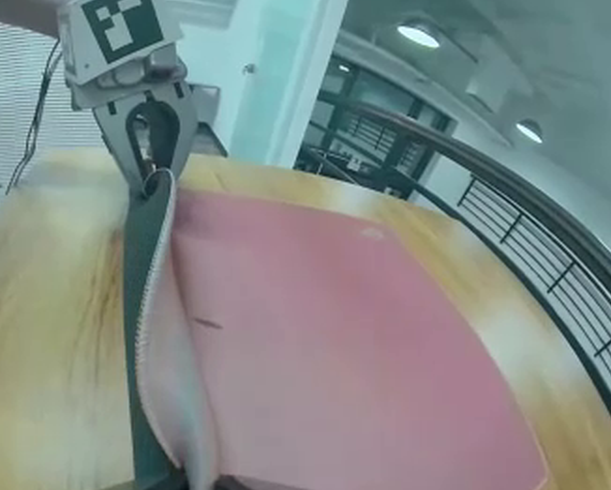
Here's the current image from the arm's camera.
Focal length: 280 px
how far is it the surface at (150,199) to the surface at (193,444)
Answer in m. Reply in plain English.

Looks like 0.226 metres.

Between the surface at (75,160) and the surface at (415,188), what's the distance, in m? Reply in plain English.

About 1.243 metres apart.

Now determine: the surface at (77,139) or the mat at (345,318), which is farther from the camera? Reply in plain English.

The surface at (77,139), it's more distant.

